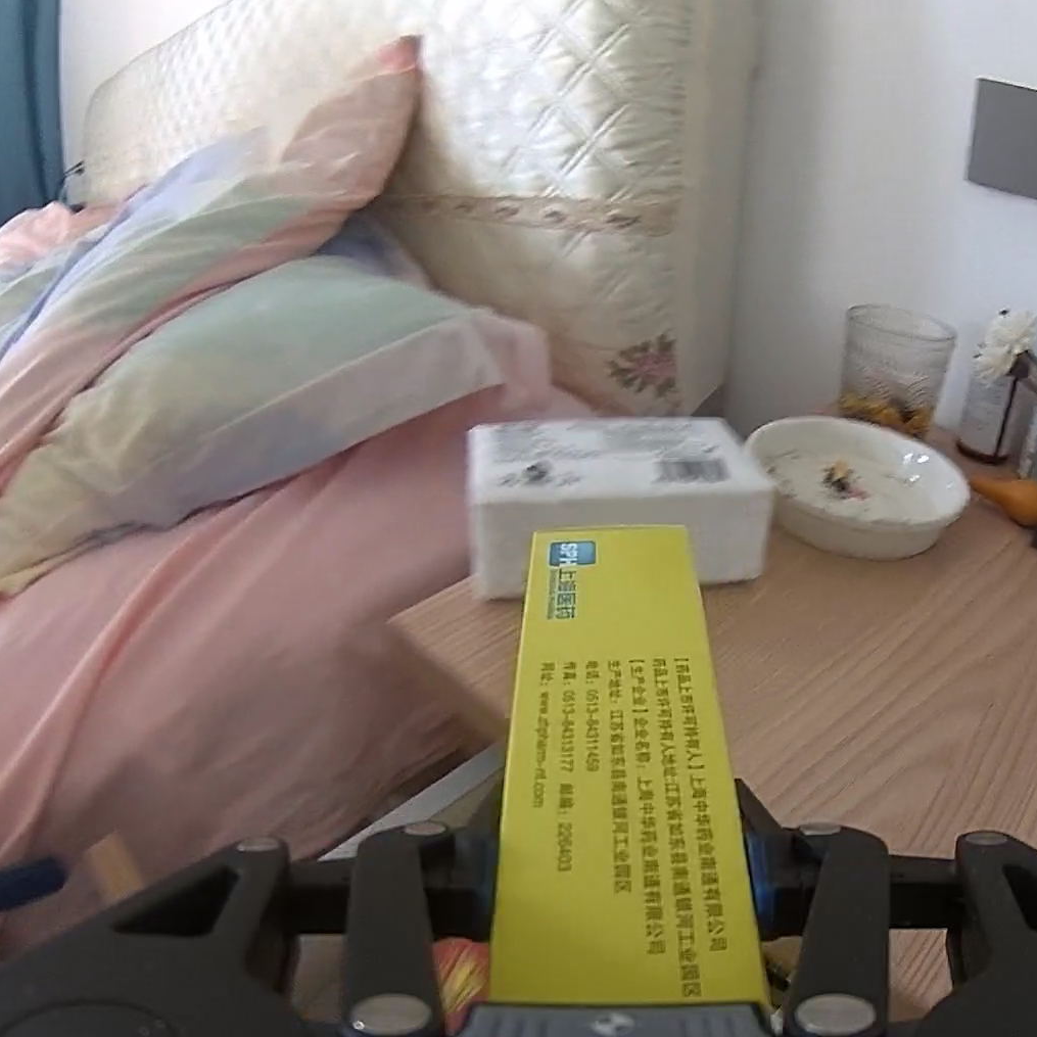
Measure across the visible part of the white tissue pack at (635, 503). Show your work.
Actual size: about 13.5 cm
Edges: (470, 512), (772, 497)
Apparent size = sqrt((772 - 470)^2 + (512 - 497)^2) = 302 px
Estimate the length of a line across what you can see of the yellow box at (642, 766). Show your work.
Actual size: about 3.4 cm
Edges: (507, 766), (728, 766)
Apparent size = 728 - 507 = 221 px
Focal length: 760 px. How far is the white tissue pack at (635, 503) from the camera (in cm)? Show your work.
Distance = focal length * actual size / apparent size = 760 * 13.5 / 302 = 34.0 cm
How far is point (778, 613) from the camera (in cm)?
35.2
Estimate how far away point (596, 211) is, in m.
0.53
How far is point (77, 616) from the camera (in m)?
0.35
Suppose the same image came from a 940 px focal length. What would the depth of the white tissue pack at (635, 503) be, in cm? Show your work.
Distance = focal length * actual size / apparent size = 940 * 13.5 / 302 = 42.0 cm
